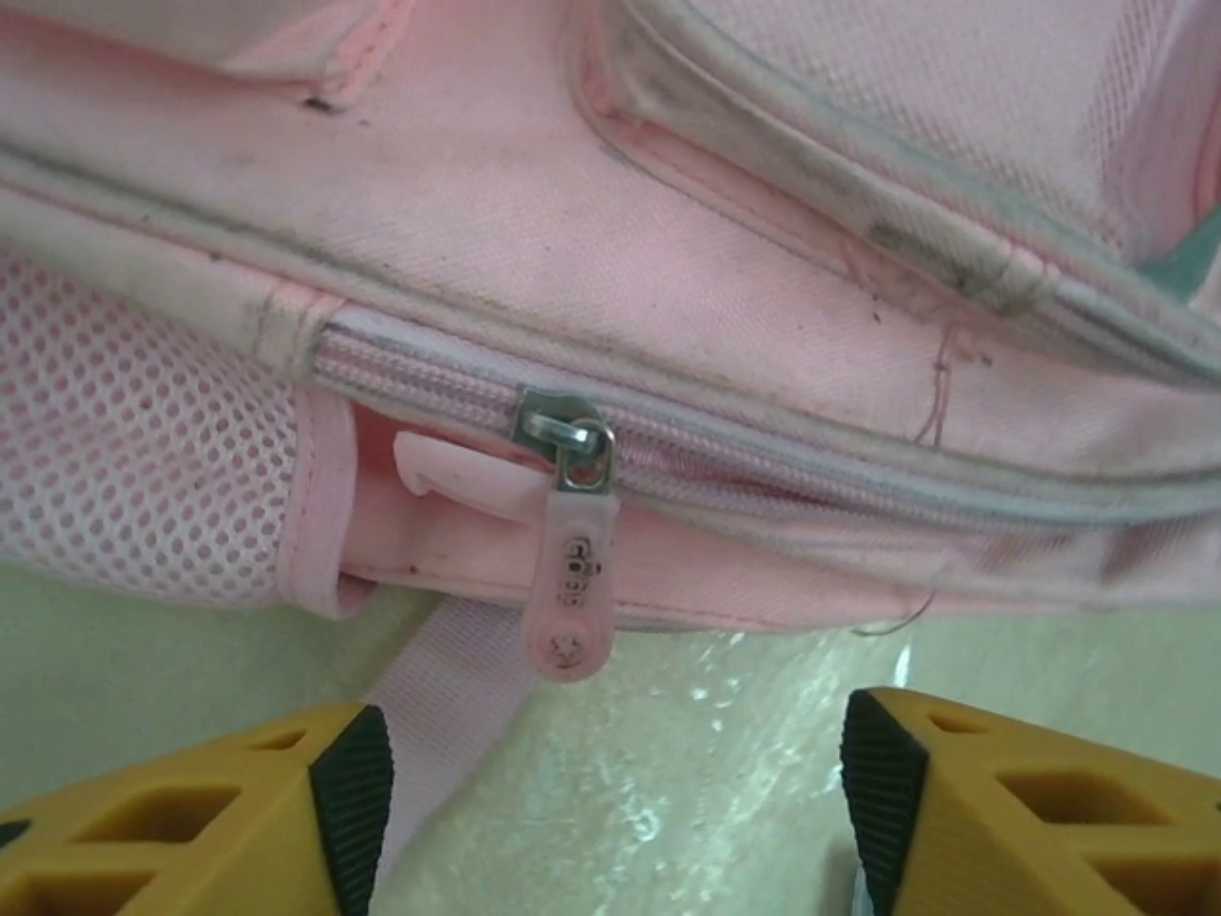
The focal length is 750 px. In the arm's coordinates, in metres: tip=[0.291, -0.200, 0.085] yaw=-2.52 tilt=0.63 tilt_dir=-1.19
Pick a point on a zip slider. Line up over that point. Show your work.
Zip slider: at (569, 605)
Spot straight below the gripper: (590, 703)
Offset right in the picture ≈ -0.005 m
Offset up in the picture ≈ 0.014 m
Picture right, in the arm's axes = (cos(yaw), sin(yaw)) = (cos(-2.52), sin(-2.52)) = (-0.813, -0.582)
Picture up, in the arm's axes = (-sin(yaw), cos(yaw)) = (0.582, -0.813)
Move = offset right · picture right + offset up · picture up = -0.005 · (-0.813, -0.582) + 0.014 · (0.582, -0.813) = (0.012, -0.008) m
Target = tip + move = (0.291, -0.200) + (0.012, -0.008) = (0.303, -0.208) m
Distance to move = √(0.012² + (-0.008)²) = 0.014 m
Lined up to begin with (within 0.02 m)? 0.014 < 0.02, so yes
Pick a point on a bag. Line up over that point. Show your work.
Bag: at (811, 304)
Spot straight below the gripper: (590, 703)
Offset right in the picture ≈ 0.030 m
Offset up in the picture ≈ 0.057 m
Picture right, in the arm's axes = (cos(yaw), sin(yaw)) = (cos(-2.52), sin(-2.52)) = (-0.813, -0.582)
Picture up, in the arm's axes = (-sin(yaw), cos(yaw)) = (0.582, -0.813)
Move = offset right · picture right + offset up · picture up = 0.030 · (-0.813, -0.582) + 0.057 · (0.582, -0.813) = (0.009, -0.064) m
Target = tip + move = (0.291, -0.200) + (0.009, -0.064) = (0.300, -0.264) m
Distance to move = √(0.009² + (-0.064)²) = 0.065 m
Lined up to begin with (within 0.02 m)? 0.065 ≥ 0.02, so no
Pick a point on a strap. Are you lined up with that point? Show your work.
Strap: at (451, 695)
Spot straight below the gripper: (590, 703)
Offset right in the picture ≈ -0.020 m
Offset up in the picture ≈ -0.006 m
Picture right, in the arm's axes = (cos(yaw), sin(yaw)) = (cos(-2.52), sin(-2.52)) = (-0.813, -0.582)
Picture up, in the arm's axes = (-sin(yaw), cos(yaw)) = (0.582, -0.813)
Move = offset right · picture right + offset up · picture up = -0.020 · (-0.813, -0.582) + (-0.006) · (0.582, -0.813) = (0.013, 0.017) m
Target = tip + move = (0.291, -0.200) + (0.013, 0.017) = (0.304, -0.183) m
Distance to move = √(0.013² + 0.017²) = 0.021 m
Lined up (within 0.02 m)? 0.021 ≥ 0.02, so no
